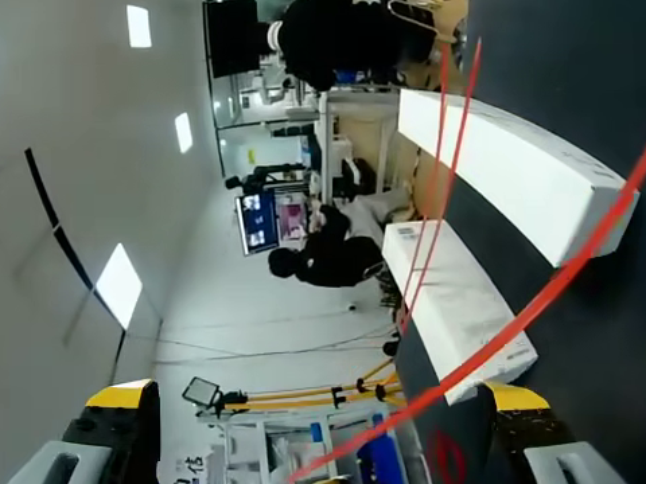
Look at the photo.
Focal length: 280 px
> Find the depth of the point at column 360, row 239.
Its depth is about 185 cm.
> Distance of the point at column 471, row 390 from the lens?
Approximately 24 cm.
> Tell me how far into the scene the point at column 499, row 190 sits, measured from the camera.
Depth: 18 cm.
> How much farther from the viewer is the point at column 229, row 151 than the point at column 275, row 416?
Depth difference is 423 cm.
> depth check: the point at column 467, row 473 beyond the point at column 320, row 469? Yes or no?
no
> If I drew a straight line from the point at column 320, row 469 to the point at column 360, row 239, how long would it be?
I'd say 149 cm.
